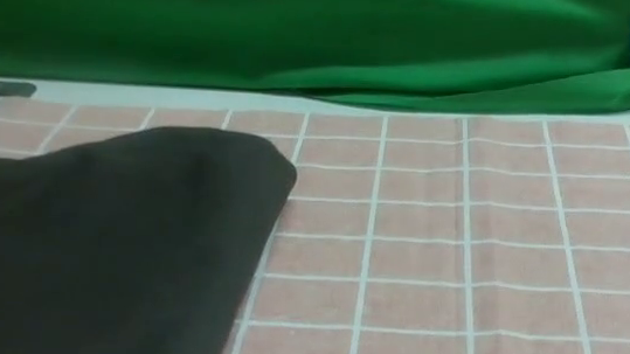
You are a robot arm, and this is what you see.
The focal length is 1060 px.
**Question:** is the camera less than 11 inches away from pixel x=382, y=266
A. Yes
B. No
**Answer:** B.

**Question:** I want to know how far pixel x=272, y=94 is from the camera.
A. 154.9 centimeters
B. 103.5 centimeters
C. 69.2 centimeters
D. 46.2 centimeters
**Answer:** C.

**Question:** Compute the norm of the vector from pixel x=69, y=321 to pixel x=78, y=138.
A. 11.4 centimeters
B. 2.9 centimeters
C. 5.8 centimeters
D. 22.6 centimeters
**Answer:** D.

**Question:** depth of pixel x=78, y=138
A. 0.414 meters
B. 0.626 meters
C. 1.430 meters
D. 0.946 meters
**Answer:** B.

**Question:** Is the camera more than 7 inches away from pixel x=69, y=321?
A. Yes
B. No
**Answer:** A.

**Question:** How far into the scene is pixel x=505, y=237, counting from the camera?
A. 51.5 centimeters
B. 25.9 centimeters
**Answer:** A.

